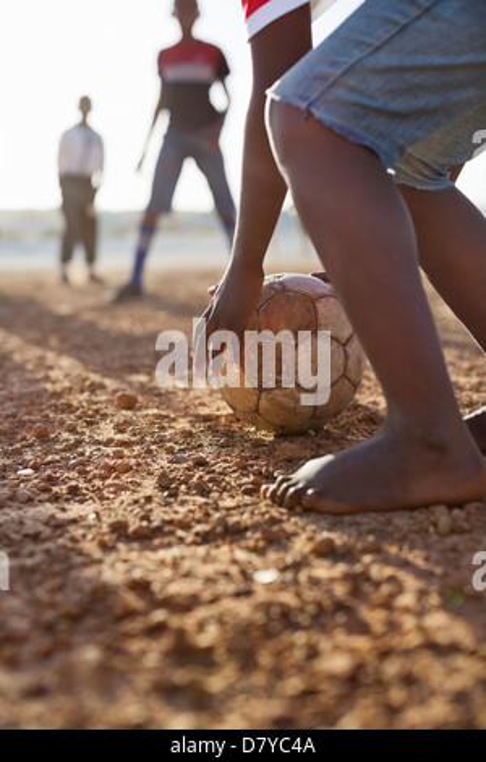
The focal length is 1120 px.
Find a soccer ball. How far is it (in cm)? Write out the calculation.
Position in the image: (295, 318)
Opposite edges: (276, 433), (318, 278)
Size in the image = √((318 - 276)² + (433 - 278)²) = 161 px
True size ≈ 22.0 cm
Distance = focal length × true size / size in the image = 1120 × 22.0 / 161 = 153.0 cm
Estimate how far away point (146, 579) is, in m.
1.220
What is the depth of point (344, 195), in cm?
126.1
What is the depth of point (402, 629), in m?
1.160
